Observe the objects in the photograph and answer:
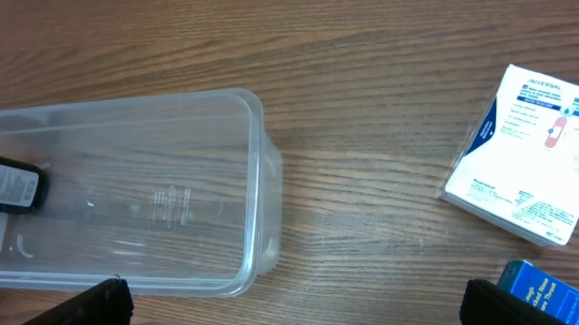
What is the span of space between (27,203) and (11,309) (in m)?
0.109

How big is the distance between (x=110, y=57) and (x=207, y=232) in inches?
9.62

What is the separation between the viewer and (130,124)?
292mm

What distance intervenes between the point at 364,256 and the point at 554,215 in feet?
0.435

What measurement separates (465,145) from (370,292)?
143 millimetres

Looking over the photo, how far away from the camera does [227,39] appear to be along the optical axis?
1.222ft

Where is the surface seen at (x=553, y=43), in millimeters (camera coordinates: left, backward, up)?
(-222, -291, 100)

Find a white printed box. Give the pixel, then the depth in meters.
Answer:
[536, 156], 0.234 meters

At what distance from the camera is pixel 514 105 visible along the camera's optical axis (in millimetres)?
250

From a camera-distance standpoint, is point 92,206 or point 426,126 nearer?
point 426,126

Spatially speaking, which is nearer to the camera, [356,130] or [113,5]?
[356,130]

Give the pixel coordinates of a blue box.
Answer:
(567, 318)

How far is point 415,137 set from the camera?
297 mm

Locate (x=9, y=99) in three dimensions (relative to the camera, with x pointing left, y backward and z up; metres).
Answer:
(0.343, -0.425, 0.077)

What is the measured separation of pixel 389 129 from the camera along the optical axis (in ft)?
1.000

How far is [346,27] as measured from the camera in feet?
1.123

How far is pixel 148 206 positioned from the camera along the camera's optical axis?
34.0 centimetres

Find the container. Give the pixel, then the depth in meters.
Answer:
[257,194], 0.215 meters

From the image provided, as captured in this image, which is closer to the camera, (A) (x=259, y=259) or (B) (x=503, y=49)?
(A) (x=259, y=259)

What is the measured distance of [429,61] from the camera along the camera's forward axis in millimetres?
313
